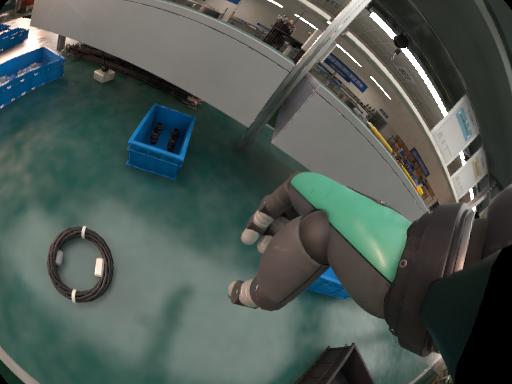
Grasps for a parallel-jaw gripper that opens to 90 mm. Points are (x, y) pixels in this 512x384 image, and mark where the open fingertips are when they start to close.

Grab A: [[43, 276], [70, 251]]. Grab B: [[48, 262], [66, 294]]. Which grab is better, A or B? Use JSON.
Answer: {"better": "A", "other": "too_narrow"}

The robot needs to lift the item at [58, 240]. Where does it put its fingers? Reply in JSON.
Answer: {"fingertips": [[92, 250], [106, 235]]}

